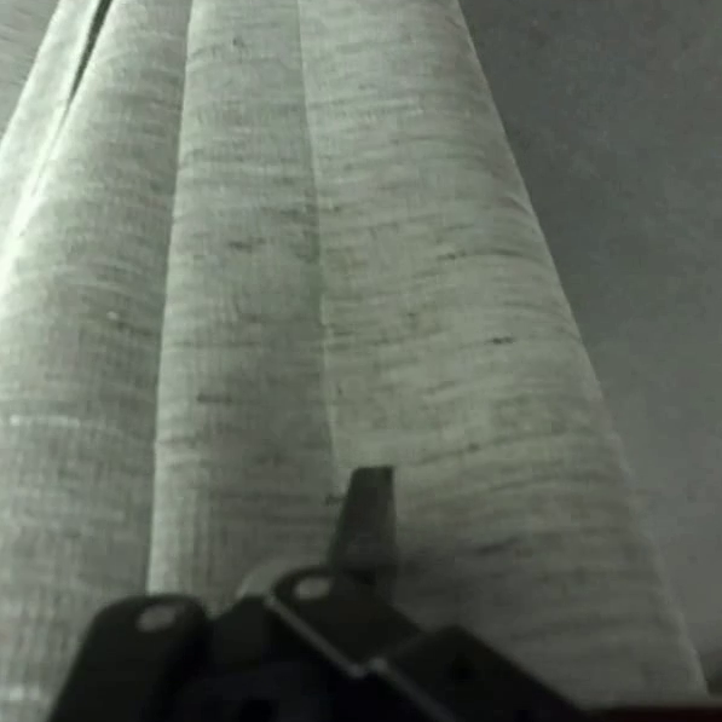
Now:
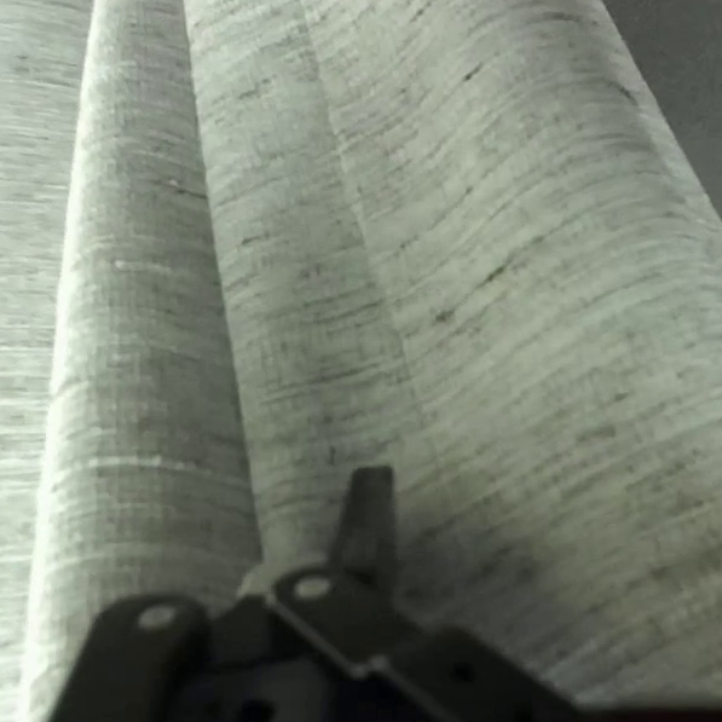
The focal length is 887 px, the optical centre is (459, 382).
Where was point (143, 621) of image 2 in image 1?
on the gripper
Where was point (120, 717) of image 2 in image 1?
on the gripper
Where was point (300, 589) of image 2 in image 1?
on the gripper
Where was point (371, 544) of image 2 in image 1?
on the gripper
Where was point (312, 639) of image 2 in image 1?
on the gripper
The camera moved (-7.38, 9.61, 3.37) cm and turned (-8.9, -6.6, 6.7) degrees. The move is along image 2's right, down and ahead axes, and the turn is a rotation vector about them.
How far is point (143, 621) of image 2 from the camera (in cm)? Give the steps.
Match in image 1: it moves with the camera, so can't triangulate
Depth by eye ≈ 10.6 cm
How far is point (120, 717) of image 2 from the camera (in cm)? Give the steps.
Match in image 1: it moves with the camera, so can't triangulate
Depth by eye ≈ 9.2 cm
